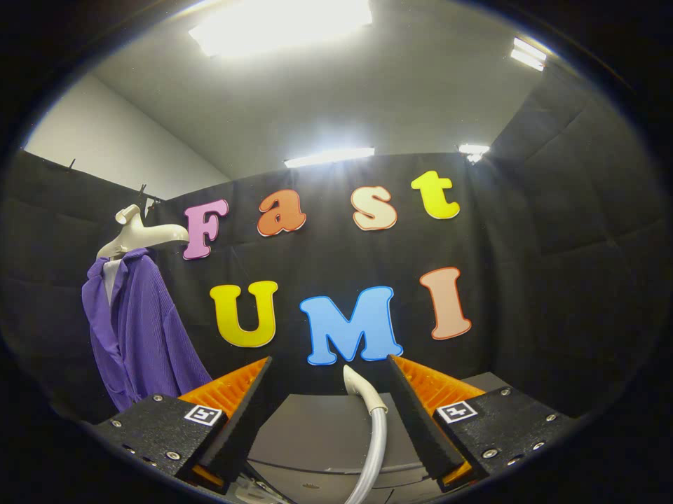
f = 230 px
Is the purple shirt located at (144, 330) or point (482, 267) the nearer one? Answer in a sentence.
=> Of the purple shirt located at (144, 330) and point (482, 267), the shallower in depth is the purple shirt located at (144, 330).
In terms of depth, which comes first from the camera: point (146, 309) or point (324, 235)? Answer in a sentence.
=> Depth-wise, of point (146, 309) and point (324, 235), the nearer is point (146, 309).
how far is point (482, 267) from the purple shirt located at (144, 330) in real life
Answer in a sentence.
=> The vector from the purple shirt located at (144, 330) to point (482, 267) has a length of 99.9 centimetres.
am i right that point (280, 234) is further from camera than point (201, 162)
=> no
